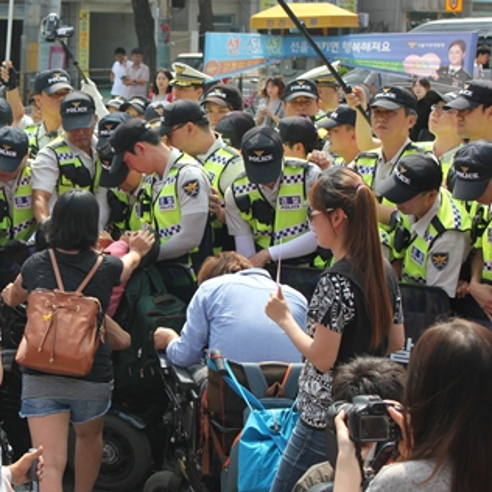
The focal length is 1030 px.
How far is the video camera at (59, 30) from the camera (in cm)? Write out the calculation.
Opposite edges: (41, 29), (74, 29)
Real span ≈ 31.4 cm
Span in the image = 74 - 41 = 33 px
Distance = focal length · real span / span in the image = 1030 · 31.4 / 33 = 980.1 cm
